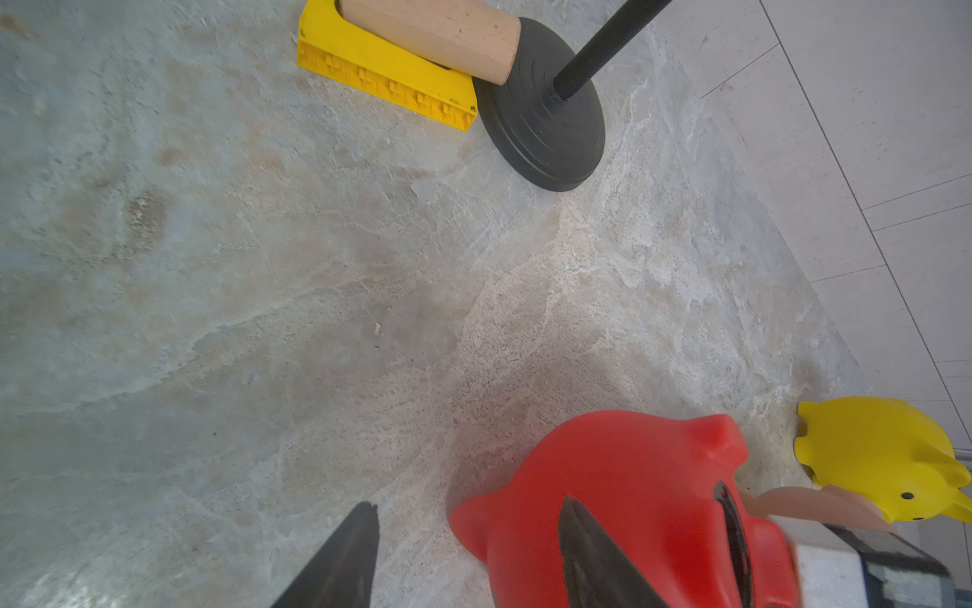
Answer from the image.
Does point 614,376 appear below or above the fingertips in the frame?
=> Point 614,376 appears above the fingertips in the frame.
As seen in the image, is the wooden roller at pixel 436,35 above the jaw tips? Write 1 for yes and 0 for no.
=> 1.
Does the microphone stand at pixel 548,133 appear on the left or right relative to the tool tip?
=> Right.
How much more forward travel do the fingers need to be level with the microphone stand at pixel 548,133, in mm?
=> 189 millimeters from the fingertips.
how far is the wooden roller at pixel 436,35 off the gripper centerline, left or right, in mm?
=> From here, 18 millimeters to the left.
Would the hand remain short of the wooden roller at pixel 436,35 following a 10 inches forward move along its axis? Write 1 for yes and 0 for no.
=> 0
